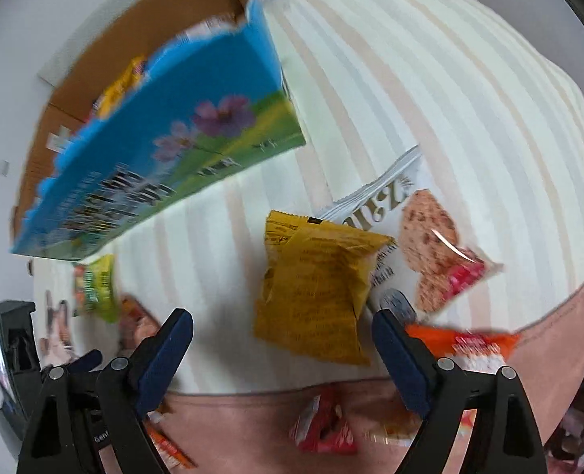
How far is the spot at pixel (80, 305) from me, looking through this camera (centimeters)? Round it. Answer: About 23 centimeters from the camera.
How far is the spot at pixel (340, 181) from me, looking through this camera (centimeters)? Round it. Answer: About 17 centimeters from the camera.
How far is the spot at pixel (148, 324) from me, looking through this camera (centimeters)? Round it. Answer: About 19 centimeters from the camera.
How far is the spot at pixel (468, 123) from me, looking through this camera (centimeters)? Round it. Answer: About 13 centimeters from the camera.
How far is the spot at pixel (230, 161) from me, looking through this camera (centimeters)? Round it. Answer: About 18 centimeters from the camera.
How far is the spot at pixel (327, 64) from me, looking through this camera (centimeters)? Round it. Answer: About 17 centimeters from the camera.
